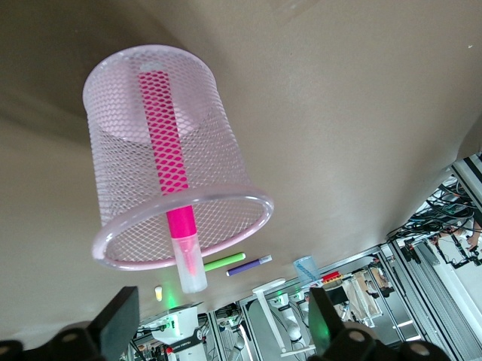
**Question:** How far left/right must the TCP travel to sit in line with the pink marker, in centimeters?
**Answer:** 3.2 centimetres left.

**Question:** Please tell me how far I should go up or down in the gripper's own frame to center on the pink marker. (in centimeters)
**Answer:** 11.2 centimetres up.

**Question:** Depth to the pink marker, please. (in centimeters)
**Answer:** About 14.0 centimetres.

